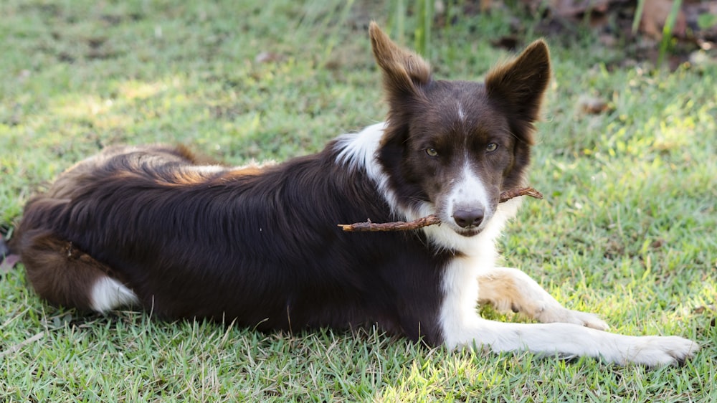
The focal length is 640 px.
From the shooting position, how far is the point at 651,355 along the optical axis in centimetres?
322

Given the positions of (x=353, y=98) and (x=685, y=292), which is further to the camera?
(x=353, y=98)

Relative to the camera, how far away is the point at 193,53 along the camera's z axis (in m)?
7.82

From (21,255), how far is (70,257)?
1.51ft

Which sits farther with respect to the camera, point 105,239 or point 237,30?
point 237,30

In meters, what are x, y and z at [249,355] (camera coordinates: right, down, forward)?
(-0.59, 0.83, 3.46)

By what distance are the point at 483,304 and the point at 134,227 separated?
205 cm

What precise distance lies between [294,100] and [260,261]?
3.26 m

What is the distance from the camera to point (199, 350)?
11.5ft

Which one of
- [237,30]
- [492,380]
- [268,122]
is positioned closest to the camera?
[492,380]

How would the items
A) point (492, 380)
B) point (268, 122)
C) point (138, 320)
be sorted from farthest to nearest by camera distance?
1. point (268, 122)
2. point (138, 320)
3. point (492, 380)

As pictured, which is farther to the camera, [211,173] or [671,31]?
[671,31]

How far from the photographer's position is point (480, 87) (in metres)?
3.35

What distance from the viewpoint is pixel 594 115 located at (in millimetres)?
6000

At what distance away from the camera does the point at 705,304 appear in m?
3.69

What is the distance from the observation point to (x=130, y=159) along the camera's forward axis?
3.93m

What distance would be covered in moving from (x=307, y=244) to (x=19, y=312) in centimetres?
182

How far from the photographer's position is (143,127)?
19.5 feet

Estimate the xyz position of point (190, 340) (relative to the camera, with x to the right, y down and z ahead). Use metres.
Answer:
(-0.92, 0.76, 3.53)

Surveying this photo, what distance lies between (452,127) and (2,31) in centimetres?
779

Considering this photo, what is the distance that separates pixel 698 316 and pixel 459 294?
139 cm

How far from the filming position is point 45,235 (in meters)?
3.70

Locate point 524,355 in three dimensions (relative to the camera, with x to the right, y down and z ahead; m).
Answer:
(0.84, 0.78, 3.28)
